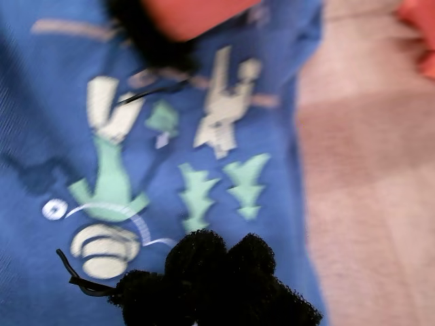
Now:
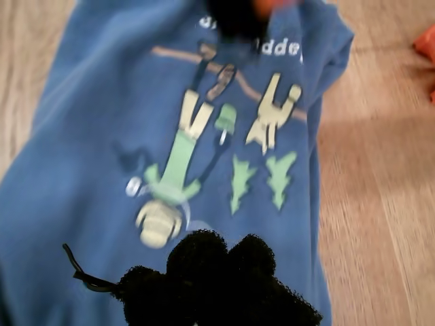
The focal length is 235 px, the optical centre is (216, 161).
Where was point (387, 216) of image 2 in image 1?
[383, 201]
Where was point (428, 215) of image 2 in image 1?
[429, 196]
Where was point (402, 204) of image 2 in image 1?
[399, 186]
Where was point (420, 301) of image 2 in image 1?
[427, 293]
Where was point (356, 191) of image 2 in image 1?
[346, 176]
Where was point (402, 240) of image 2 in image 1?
[402, 225]
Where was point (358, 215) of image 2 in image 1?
[350, 202]
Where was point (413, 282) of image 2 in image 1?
[418, 272]
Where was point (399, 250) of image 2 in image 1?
[399, 237]
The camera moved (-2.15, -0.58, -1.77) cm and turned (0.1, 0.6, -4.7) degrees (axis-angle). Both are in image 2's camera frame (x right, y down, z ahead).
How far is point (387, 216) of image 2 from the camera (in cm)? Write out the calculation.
In image 1: (383, 201)
Lens distortion: small
Corrected for the turn = (383, 201) rotated by (-0.1, -0.6, 4.7) degrees = (376, 214)
Disparity in x = 376 − 387 = -11 px
Pixels from centre = 376 − 216 = 160 px
Depth = (focal length × move right − pixels from centre × move ahead) ÷ disparity = (235 × (-2.15) − 160 × (-1.77)) ÷ (-11) = (-505.25 − (-283.2)) ÷ (-11) = -222.05 ÷ (-11) = 20.2 cm
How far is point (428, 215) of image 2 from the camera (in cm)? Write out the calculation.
In image 1: (429, 196)
Lens distortion: small
Corrected for the turn = (429, 196) rotated by (-0.1, -0.6, 4.7) degrees = (421, 213)
Disparity in x = 421 − 428 = -7 px, too small to triangulate
Depth by eye ≈ 20.1 cm
